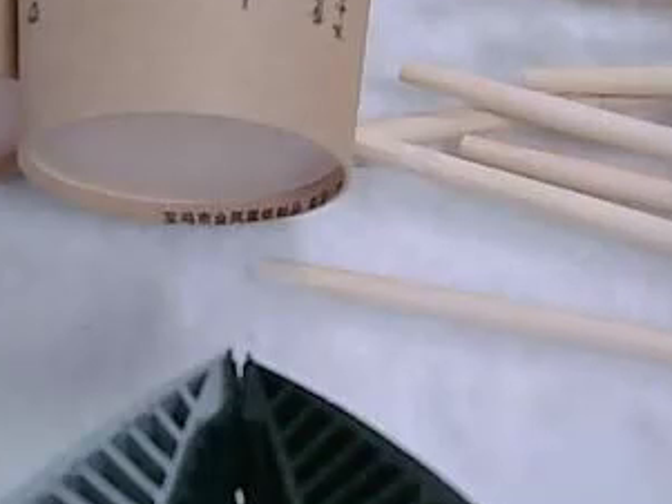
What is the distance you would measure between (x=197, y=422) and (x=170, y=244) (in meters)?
0.085

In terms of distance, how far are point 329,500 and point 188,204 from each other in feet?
0.289

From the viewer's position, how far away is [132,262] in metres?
0.197

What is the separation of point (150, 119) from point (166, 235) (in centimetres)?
5.7

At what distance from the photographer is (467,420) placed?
17.6 centimetres

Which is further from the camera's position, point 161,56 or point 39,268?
point 39,268

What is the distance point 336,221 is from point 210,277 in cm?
2.6

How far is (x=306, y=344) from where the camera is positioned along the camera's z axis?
0.608ft

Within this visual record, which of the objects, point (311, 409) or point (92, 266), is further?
point (92, 266)

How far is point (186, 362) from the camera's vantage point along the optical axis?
0.188 meters

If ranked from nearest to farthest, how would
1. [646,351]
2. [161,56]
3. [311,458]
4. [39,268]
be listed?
[311,458], [161,56], [646,351], [39,268]

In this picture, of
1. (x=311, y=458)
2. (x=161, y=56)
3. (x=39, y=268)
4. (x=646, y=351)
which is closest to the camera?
(x=311, y=458)

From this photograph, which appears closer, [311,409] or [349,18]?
[311,409]

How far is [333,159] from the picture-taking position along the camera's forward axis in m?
0.160

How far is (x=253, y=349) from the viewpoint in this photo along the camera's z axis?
0.613ft

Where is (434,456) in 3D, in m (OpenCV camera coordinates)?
(0.017, 0.035, 0.175)

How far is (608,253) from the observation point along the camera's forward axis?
0.181 metres

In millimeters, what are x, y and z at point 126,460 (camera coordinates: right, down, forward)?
(-23, 23, 110)

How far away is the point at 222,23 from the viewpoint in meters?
0.144

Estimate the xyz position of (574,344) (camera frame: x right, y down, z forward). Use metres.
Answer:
(0.041, 0.016, 0.177)

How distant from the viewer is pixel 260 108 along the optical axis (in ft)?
0.473

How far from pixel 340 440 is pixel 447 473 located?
2.46 inches
